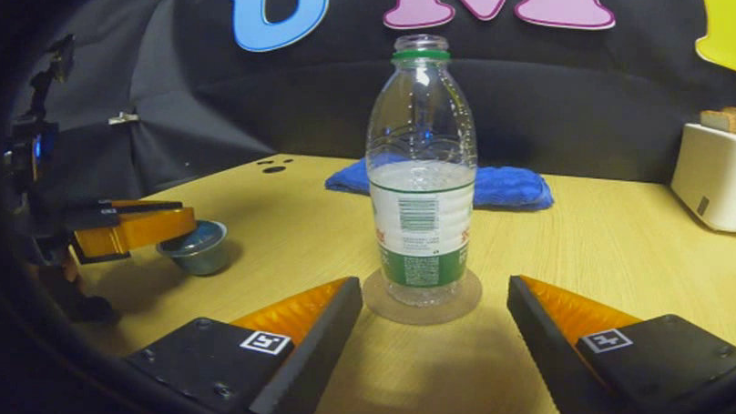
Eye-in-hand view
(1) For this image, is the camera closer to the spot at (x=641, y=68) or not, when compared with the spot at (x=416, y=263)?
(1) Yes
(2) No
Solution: (2) No
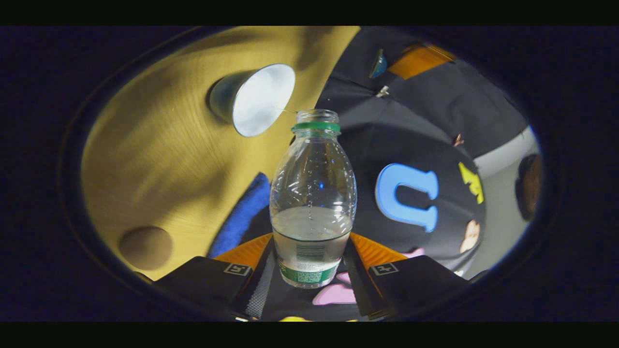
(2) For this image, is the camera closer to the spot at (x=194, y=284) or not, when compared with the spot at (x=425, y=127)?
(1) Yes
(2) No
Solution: (1) Yes
